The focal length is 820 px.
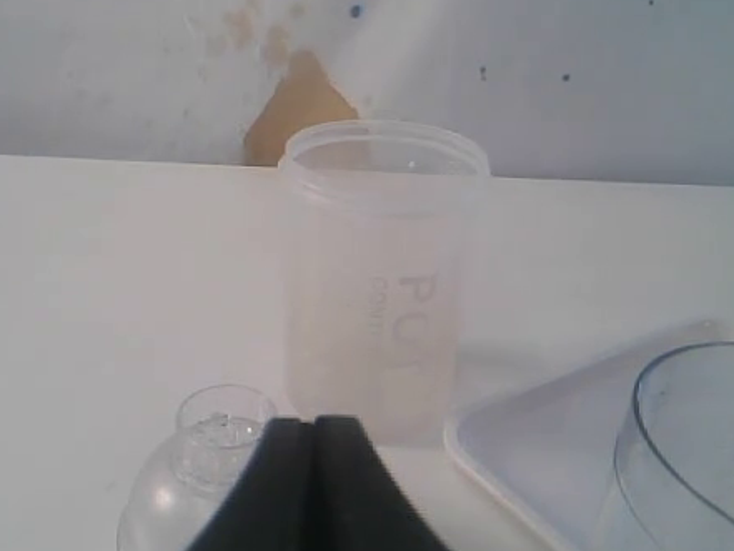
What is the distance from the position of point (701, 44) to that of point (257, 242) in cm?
39.2

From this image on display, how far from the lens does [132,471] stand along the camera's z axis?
0.38m

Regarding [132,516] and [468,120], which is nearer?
[132,516]

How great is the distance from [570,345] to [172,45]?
393mm

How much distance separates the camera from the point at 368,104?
68.9 centimetres

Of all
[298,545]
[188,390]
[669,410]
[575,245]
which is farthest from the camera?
[575,245]

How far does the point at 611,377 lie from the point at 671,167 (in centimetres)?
32.4

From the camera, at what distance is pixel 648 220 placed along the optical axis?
2.157ft

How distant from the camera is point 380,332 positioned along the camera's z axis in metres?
0.37

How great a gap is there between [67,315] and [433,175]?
0.24 m

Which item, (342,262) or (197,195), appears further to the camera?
(197,195)

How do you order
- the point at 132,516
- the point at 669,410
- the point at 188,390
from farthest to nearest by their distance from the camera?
the point at 188,390
the point at 132,516
the point at 669,410

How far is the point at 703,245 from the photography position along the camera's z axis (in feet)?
2.06

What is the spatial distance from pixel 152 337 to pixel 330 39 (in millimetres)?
314

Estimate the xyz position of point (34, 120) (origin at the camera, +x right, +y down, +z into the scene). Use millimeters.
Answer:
(-287, -133, 684)

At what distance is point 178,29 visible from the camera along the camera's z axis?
25.60 inches

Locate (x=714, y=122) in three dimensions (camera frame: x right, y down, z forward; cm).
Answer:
(28.9, -12.9, 71.2)

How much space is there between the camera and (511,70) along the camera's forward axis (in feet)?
2.23

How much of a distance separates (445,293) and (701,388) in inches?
5.91

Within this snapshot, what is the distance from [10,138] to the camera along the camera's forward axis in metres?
0.69

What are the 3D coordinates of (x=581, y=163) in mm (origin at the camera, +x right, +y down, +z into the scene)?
(185, -97, 727)

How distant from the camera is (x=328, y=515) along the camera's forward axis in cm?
9.2

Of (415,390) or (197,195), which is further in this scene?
(197,195)
